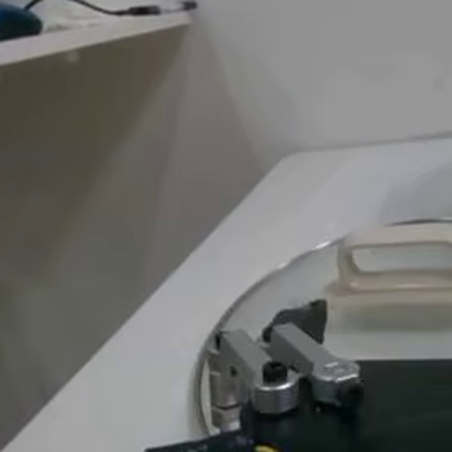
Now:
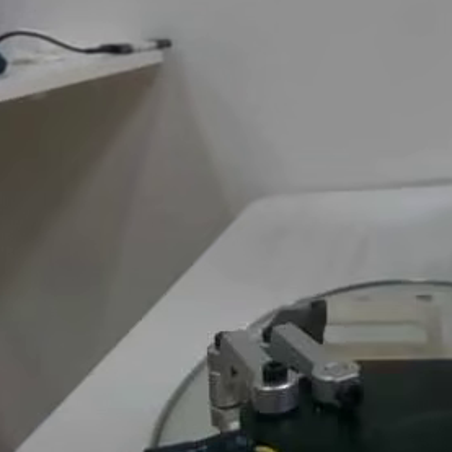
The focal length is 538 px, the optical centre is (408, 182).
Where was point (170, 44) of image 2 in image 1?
[196, 6]
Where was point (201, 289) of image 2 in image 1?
[237, 235]
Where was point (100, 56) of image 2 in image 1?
[129, 18]
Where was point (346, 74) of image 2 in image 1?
[369, 26]
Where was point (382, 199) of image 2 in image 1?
[409, 150]
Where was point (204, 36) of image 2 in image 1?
out of view
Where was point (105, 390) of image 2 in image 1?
[152, 323]
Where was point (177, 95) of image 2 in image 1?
[204, 55]
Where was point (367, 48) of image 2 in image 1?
out of view
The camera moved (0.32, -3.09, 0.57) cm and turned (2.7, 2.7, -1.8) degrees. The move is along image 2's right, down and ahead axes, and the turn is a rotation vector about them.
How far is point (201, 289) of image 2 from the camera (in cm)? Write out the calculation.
Match in image 1: (237, 235)
Lens distortion: small
Without the rotation = (237, 235) rotated by (-2.7, -2.7, 1.8) degrees = (206, 256)
Parallax in y = 256 - 289 = -33 px
Pixels from centre = 256 - 182 = 74 px
Depth = (focal length × move down - pixels from centre × move ahead) / parallax = (538 × (-3.09) - 74 × 0.57) / (-33) = (-1662.42 - 42.18) / (-33) = -1704.6 / (-33) = 51.7 cm
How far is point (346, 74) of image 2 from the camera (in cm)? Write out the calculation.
Match in image 1: (369, 26)
Lens distortion: small
Without the rotation = (369, 26) rotated by (-2.7, -2.7, 1.8) degrees = (349, 51)
Parallax in y = 51 - 74 = -23 px
Pixels from centre = 51 - 182 = -131 px
Depth = (focal length × move down - pixels from centre × move ahead) / parallax = (538 × (-3.09) - (-131) × 0.57) / (-23) = (-1662.42 - (-74.67)) / (-23) = -1587.75 / (-23) = 69.0 cm
